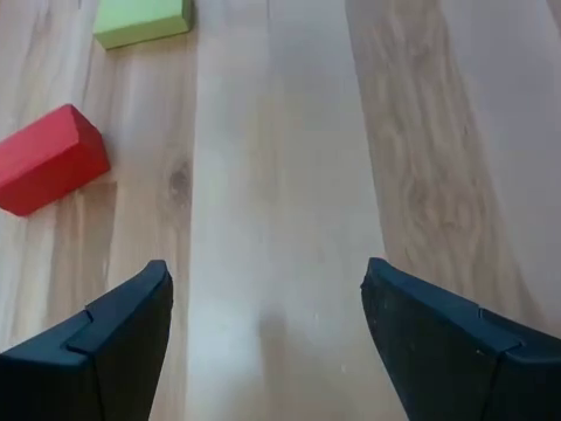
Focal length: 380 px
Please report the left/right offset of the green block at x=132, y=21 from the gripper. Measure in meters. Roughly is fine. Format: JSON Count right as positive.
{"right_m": -0.07}
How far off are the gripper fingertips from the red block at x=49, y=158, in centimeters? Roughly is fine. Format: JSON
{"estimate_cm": 14}
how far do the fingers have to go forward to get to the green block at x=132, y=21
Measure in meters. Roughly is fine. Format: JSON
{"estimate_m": 0.17}
